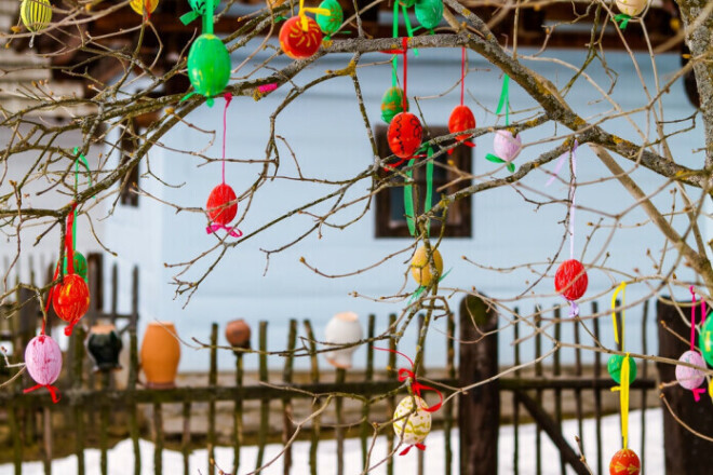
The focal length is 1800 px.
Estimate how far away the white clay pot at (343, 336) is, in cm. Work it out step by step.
Edges: (344, 311), (344, 369)
Actual span ≈ 15.1 cm
Span in pixels = 369 - 311 = 58 px
Depth = focal length * actual span / span in pixels = 1800 * 15.1 / 58 = 468.6 cm
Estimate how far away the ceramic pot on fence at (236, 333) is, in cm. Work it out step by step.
Edges: (237, 318), (237, 347)
Actual span ≈ 7.7 cm
Span in pixels = 347 - 318 = 29 px
Depth = focal length * actual span / span in pixels = 1800 * 7.7 / 29 = 477.9 cm
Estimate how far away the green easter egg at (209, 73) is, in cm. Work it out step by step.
Edges: (210, 34), (210, 104)
Actual span ≈ 7.9 cm
Span in pixels = 104 - 34 = 70 px
Depth = focal length * actual span / span in pixels = 1800 * 7.9 / 70 = 203.1 cm
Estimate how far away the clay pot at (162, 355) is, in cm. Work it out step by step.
Edges: (161, 322), (158, 388)
Actual span ≈ 14.7 cm
Span in pixels = sqrt((161 - 158)^2 + (388 - 322)^2) = 66 px
Depth = focal length * actual span / span in pixels = 1800 * 14.7 / 66 = 400.9 cm
